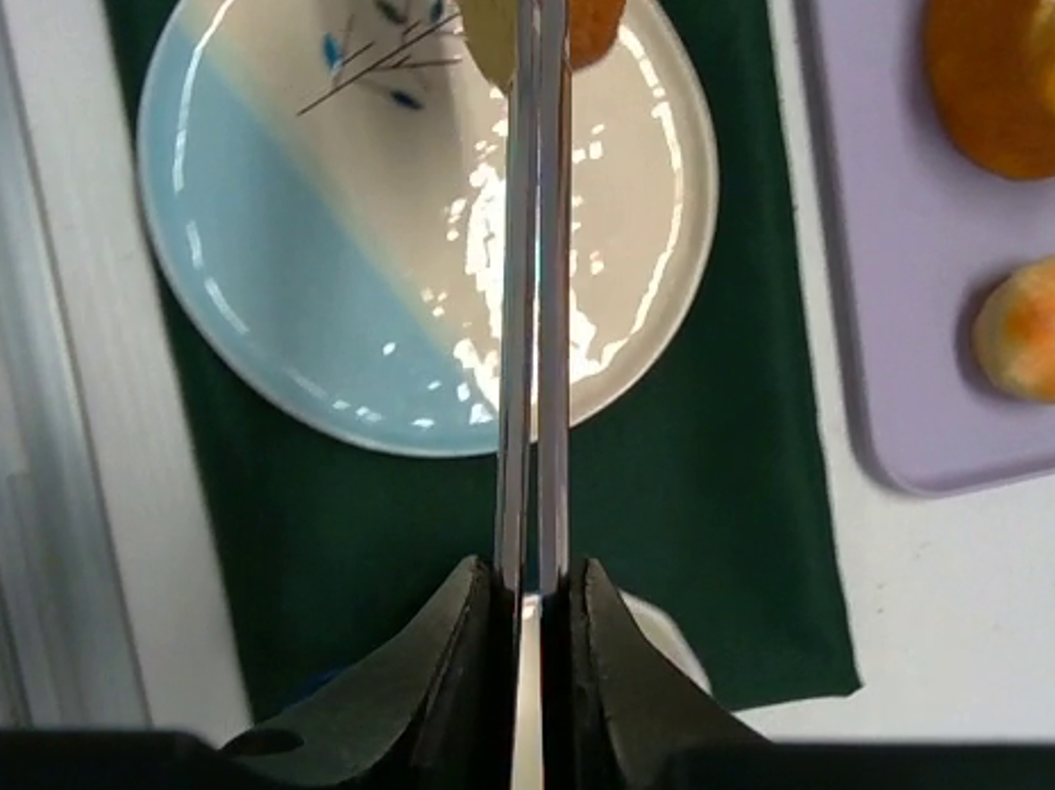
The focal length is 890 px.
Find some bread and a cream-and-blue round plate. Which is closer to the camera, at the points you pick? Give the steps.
Bread: at (1053, 330), depth ≈ 37.5 cm
Cream-and-blue round plate: at (323, 125), depth ≈ 32.0 cm
Comparison: 32.0 < 37.5
Answer: cream-and-blue round plate
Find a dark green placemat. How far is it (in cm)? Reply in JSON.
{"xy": [699, 500], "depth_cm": 36.7}
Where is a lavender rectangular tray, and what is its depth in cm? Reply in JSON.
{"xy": [926, 230], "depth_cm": 39.7}
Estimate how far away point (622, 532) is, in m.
0.361
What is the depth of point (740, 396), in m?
0.368
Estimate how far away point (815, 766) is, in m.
0.034
